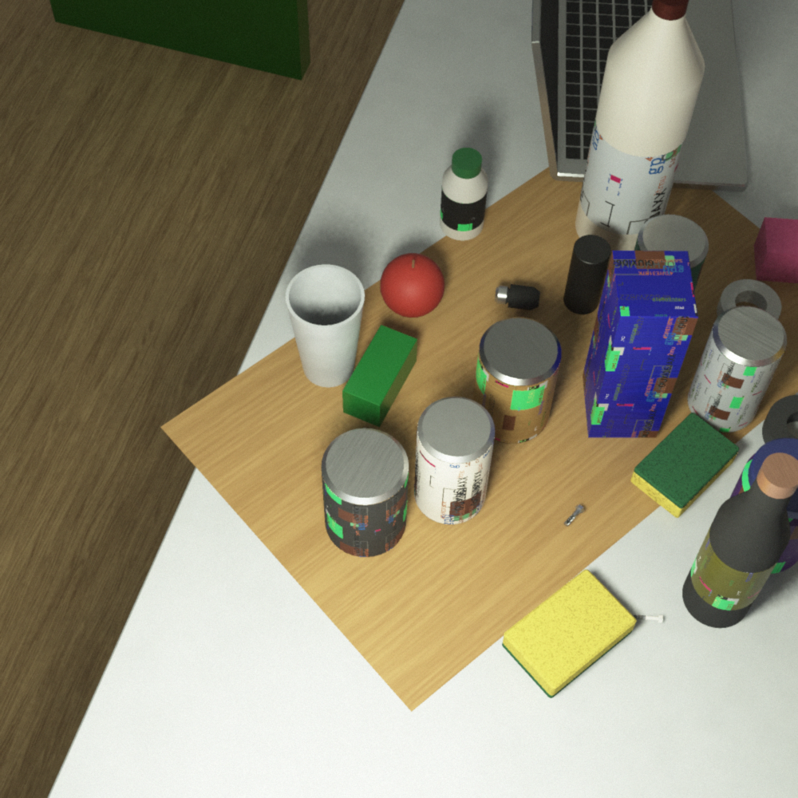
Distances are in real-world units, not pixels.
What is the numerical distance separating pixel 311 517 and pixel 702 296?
0.465 metres

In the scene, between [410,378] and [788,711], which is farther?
[410,378]

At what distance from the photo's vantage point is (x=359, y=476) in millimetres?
1130

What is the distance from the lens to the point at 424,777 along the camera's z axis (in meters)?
1.107

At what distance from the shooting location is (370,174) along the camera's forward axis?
1.452 m

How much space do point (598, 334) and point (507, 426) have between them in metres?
0.119

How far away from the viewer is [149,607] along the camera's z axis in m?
1.183

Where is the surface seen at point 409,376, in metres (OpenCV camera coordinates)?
(0.011, -0.022, 1.315)

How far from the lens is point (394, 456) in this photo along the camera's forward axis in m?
1.141

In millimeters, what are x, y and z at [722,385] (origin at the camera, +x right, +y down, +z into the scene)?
(293, -13, 1222)

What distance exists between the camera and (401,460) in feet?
3.735

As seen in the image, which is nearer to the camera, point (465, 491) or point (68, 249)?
point (465, 491)

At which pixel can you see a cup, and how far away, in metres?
(325, 306), 1.284 metres

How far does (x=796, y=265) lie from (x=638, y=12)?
0.401 metres

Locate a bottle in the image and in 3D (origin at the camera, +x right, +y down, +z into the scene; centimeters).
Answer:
(640, 125), at (22.0, -25.0, 123.1)

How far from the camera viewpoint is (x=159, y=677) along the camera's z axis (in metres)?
1.149

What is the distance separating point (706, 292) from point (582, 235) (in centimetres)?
14.0

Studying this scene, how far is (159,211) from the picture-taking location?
253.5 cm

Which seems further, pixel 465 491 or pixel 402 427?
pixel 402 427
